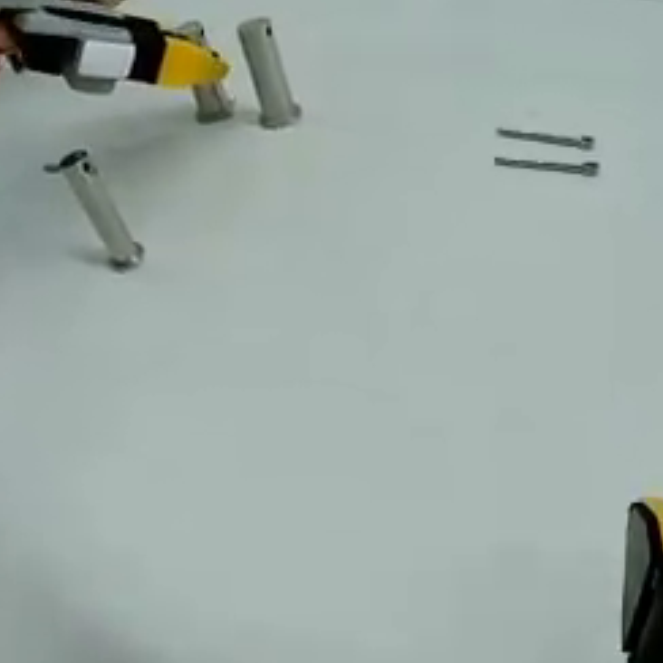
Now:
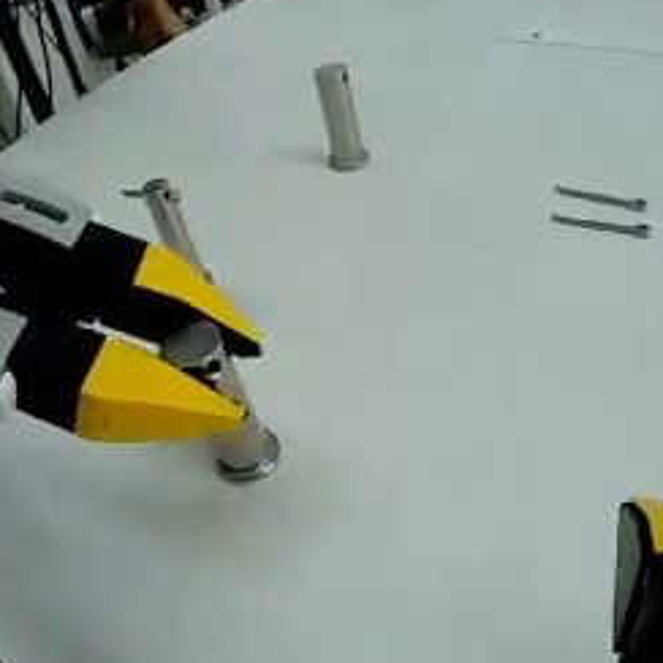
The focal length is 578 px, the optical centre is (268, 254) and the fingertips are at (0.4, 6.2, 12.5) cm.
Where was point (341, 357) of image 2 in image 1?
[283, 320]
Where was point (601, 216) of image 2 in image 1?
[547, 156]
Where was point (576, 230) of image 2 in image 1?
[522, 173]
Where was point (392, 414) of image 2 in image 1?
[343, 376]
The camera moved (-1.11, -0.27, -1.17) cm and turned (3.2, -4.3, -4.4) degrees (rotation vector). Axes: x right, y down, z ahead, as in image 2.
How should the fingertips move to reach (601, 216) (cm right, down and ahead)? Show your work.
Match in image 1: (547, 156)
Lens distortion: too large to triangulate
Depth ≈ 25.9 cm
Right of the camera ≈ 17.0 cm
Down from the camera ≈ -2.0 cm
Offset = (right, down, depth) − fingertips = (17.0, -2.0, 25.9) − (0.4, 6.2, 12.5) = (16.6, -8.2, 13.4) cm
Would closing now pinch that exact spot? no
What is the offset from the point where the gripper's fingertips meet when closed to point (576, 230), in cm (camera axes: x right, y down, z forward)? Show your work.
Match in image 1: (522, 173)
Lens distortion: too large to triangulate
Depth ≈ 25.6 cm
Right of the camera ≈ 15.2 cm
Down from the camera ≈ -1.2 cm
Offset = (right, down, depth) − fingertips = (15.2, -1.2, 25.6) − (0.4, 6.2, 12.5) = (14.8, -7.4, 13.1) cm
Would closing now pinch that exact spot? no
